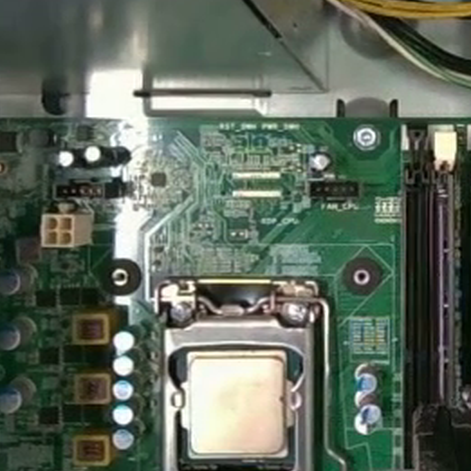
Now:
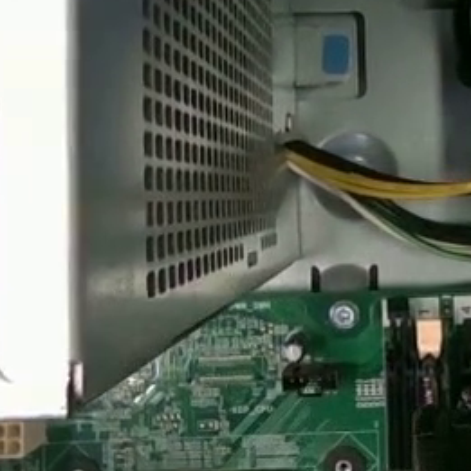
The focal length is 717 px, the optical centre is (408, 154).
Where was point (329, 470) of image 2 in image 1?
[348, 278]
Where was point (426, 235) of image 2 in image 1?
[445, 65]
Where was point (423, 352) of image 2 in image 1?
[439, 161]
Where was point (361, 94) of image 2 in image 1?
out of view
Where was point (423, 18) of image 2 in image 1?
out of view
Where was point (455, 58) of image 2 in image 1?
out of view
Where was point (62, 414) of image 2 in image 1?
out of view
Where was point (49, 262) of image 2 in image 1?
out of view
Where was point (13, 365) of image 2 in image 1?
out of view
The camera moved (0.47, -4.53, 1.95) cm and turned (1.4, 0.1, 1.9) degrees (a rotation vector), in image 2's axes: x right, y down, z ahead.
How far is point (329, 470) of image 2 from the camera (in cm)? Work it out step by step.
In image 1: (348, 278)
Lens distortion: small
Corrected for the turn = (348, 278) rotated by (-1.4, -0.1, -1.9) degrees = (351, 298)
Shift in y = 298 - 470 = -172 px
Pixels from centre = 298 - 154 = 144 px
Depth = (focal length * move down - pixels from centre * move ahead) / shift = (717 * (-4.53) - 144 * 1.95) / (-172) = (-3248.01 - 280.8) / (-172) = -3528.81 / (-172) = 20.5 cm
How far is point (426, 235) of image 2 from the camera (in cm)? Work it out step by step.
In image 1: (445, 65)
Lens distortion: small
Corrected for the turn = (445, 65) rotated by (-1.4, -0.1, -1.9) degrees = (441, 82)
Shift in y = 82 - 235 = -153 px
Pixels from centre = 82 - 154 = -72 px
Depth = (focal length * move down - pixels from centre * move ahead) / shift = (717 * (-4.53) - (-72) * 1.95) / (-153) = (-3248.01 - (-140.4)) / (-153) = -3107.61 / (-153) = 20.3 cm
